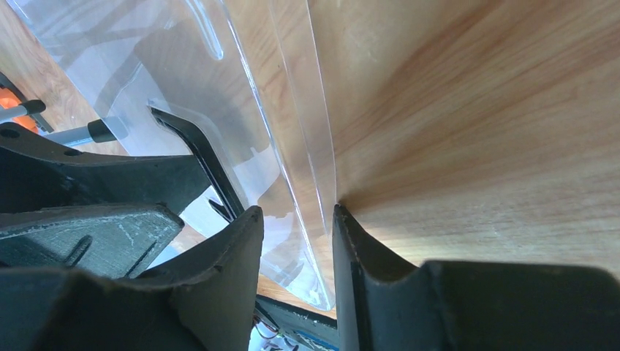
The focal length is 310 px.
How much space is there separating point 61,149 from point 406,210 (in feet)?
0.581

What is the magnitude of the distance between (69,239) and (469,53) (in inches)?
5.69

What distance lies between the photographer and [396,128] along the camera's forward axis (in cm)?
9.4

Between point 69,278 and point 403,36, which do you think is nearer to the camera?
point 69,278

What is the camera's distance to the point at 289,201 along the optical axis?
0.174 meters

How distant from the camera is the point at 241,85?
12.6 centimetres

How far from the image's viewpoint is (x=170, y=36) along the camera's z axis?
131 mm

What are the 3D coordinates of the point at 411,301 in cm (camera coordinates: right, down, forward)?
(1.3, 1.6, 4.0)

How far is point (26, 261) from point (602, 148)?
0.606ft

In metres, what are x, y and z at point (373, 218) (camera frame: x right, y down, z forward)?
(0.029, 0.019, 0.136)

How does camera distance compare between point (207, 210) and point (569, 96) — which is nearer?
point (569, 96)

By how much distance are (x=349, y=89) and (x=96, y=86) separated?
22.8 cm

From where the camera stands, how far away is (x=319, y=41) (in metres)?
0.089

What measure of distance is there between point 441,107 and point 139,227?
0.365 feet

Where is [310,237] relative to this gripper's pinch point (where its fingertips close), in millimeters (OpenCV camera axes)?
(8, 21, 42)

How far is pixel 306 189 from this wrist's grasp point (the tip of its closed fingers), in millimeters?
12

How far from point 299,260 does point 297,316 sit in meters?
0.207

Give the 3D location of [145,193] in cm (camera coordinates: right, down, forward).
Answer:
(-8.3, 1.0, 16.0)

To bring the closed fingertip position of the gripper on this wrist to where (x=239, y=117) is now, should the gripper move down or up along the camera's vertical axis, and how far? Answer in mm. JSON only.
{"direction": "up", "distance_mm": 44}

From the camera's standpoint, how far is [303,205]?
167 mm

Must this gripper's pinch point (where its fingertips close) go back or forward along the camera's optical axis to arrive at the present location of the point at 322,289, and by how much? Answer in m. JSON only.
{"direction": "forward", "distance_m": 0.101}

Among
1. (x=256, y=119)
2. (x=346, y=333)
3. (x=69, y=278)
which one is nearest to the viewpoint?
(x=69, y=278)

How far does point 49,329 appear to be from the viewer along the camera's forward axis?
0.106 feet

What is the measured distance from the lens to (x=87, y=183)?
159 mm

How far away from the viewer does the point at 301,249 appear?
0.708 ft

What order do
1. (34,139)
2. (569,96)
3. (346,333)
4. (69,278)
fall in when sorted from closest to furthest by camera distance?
(69,278) → (569,96) → (346,333) → (34,139)

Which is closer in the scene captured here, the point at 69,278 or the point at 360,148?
the point at 69,278
